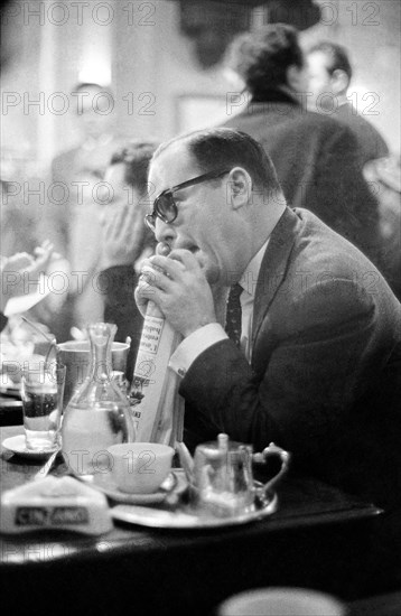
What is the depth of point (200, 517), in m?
1.32
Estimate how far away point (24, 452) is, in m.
1.68
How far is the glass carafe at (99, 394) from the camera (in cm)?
156.4
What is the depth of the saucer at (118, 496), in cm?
143.4
